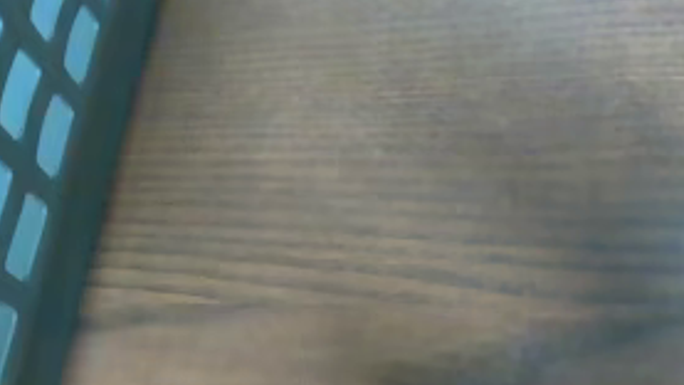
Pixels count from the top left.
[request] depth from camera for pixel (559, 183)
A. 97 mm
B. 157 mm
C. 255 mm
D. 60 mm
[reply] C
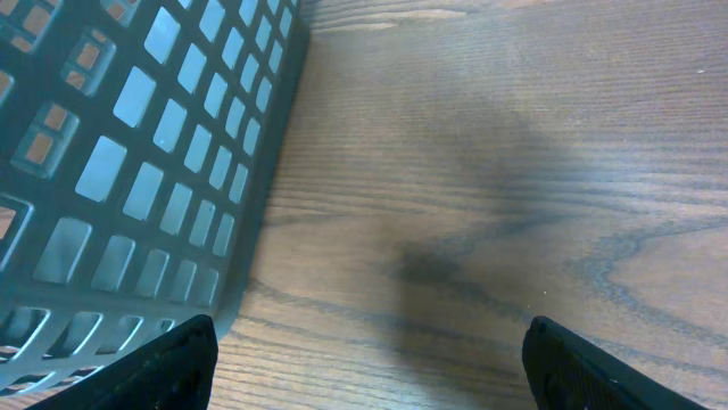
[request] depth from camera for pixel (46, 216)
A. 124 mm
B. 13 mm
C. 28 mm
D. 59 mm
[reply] A
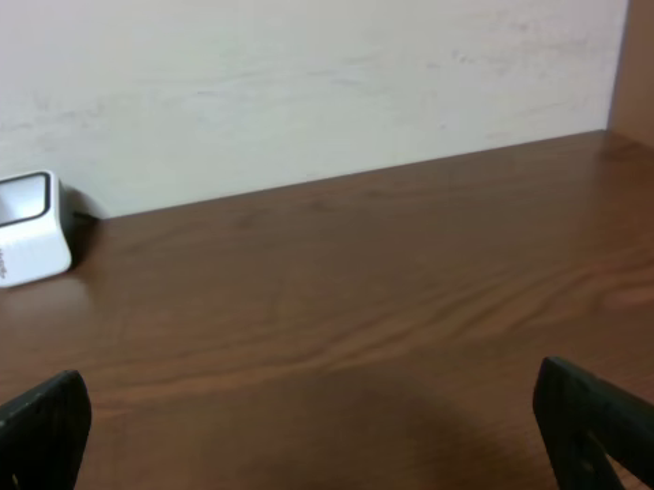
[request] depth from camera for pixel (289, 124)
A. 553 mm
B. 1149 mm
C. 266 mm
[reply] A
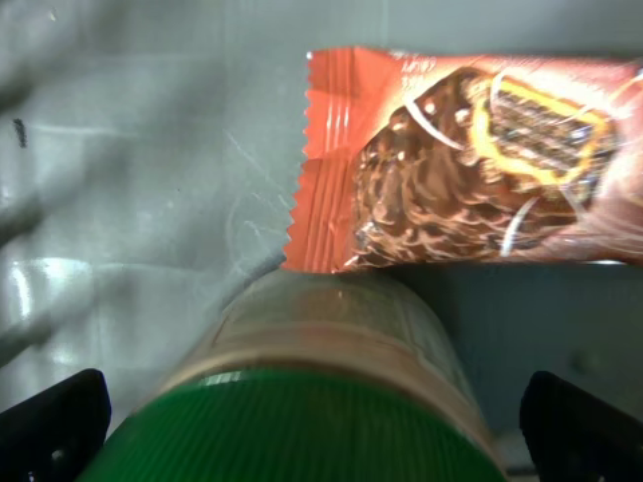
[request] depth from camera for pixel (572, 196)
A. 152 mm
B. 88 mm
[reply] B
